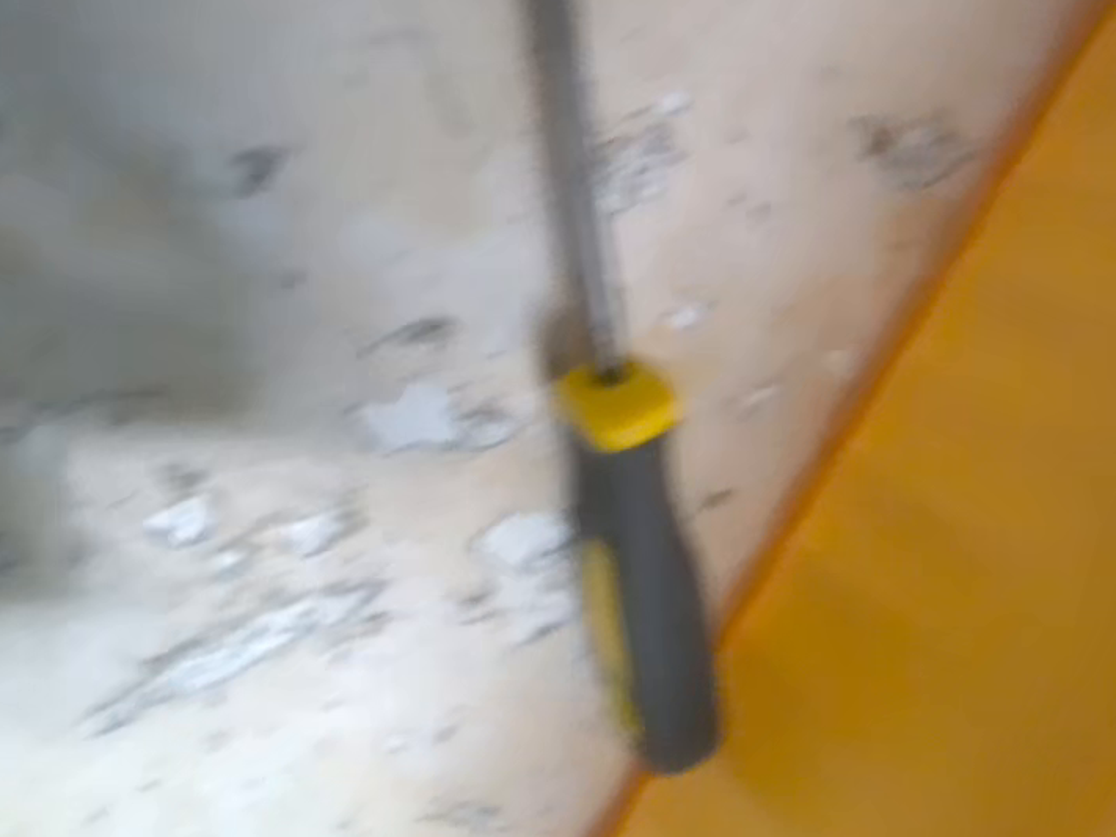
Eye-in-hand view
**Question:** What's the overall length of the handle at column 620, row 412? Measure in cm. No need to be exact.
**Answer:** 6 centimetres

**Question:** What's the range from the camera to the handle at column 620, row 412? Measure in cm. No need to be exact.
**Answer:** 14 centimetres

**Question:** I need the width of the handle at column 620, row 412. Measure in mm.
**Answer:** 16 millimetres

